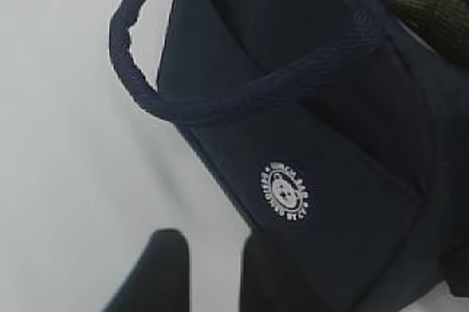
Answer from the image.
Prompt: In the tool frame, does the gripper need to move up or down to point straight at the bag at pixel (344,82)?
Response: Down.

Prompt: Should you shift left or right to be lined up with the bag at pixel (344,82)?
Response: Right.

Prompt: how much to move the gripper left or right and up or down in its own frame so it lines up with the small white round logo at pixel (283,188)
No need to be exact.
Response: Right by 38 mm, down by 105 mm.

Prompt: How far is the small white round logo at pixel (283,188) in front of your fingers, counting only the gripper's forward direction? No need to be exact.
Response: Approximately 222 mm.

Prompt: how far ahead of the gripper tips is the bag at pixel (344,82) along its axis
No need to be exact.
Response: Approximately 181 mm.

